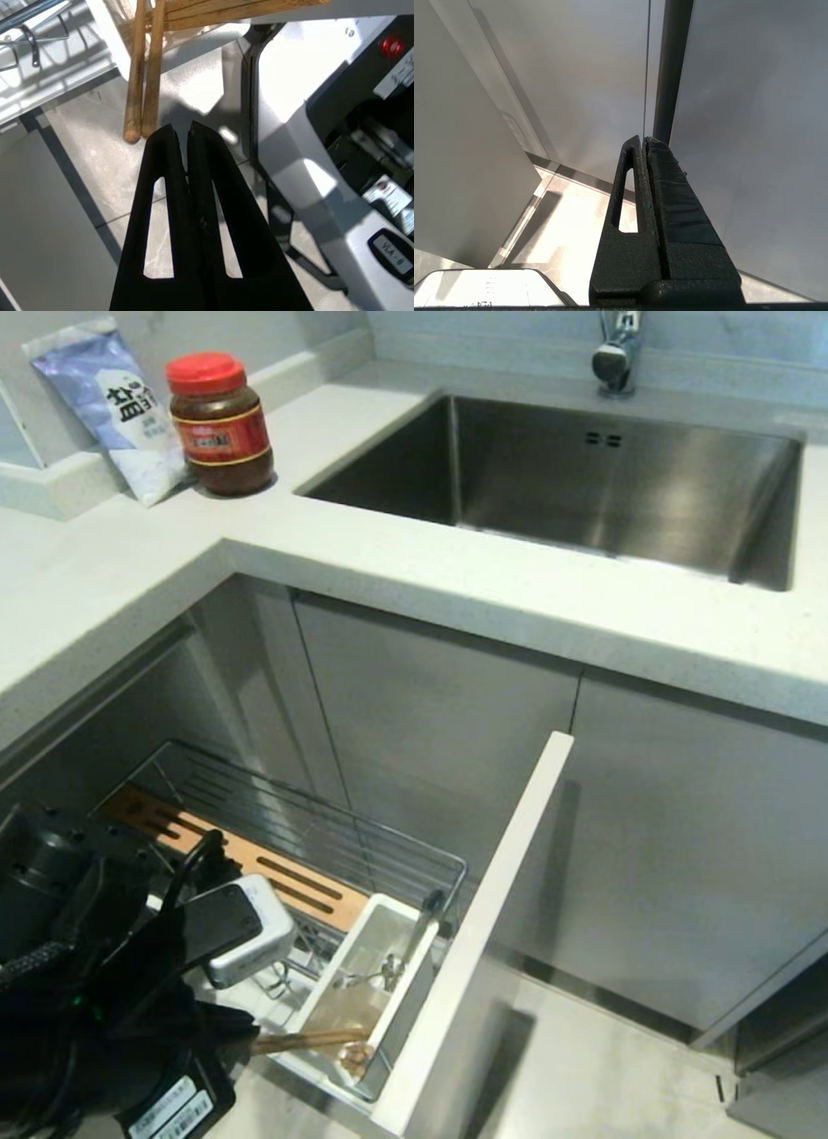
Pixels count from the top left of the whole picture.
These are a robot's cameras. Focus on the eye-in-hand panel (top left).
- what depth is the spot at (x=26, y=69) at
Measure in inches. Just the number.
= 26.3
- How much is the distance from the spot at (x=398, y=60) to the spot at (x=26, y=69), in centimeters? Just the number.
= 52.4
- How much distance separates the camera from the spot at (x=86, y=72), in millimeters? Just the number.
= 682
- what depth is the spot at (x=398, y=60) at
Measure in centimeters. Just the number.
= 60.8
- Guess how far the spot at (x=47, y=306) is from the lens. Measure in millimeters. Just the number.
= 529
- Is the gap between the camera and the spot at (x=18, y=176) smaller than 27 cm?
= No
